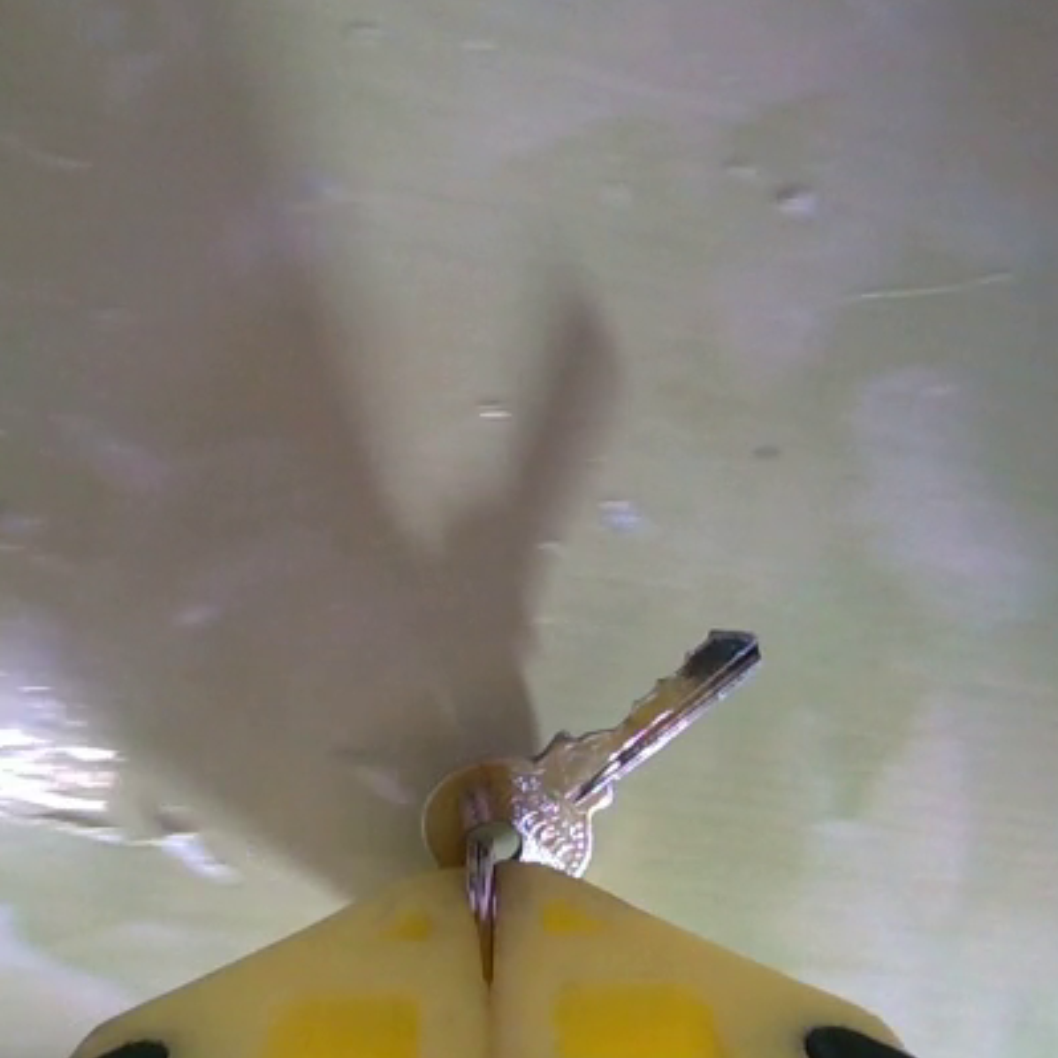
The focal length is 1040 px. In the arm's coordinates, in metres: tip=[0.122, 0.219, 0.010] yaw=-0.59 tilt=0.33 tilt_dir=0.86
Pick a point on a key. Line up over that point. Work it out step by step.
Key: pixel (613, 741)
Where the gripper would land: (483, 905)
Gap right in the picture ≈ 0.012 m
Gap up in the picture ≈ 0.016 m
Picture right, in the arm's axes = (cos(yaw), sin(yaw)) = (cos(-0.59), sin(-0.59)) = (0.831, -0.556)
Picture up, in the arm's axes = (-sin(yaw), cos(yaw)) = (0.556, 0.831)
Move = gap right · picture right + gap up · picture up = 0.012 · (0.831, -0.556) + 0.016 · (0.556, 0.831) = (0.019, 0.007) m
Goal = tip + move = (0.122, 0.219) + (0.019, 0.007) = (0.141, 0.226) m
Length of the move = √(0.019² + 0.007²) = 0.02025 m
Already lined up (within 0.02 m)? 0.02025 ≥ 0.02, so no
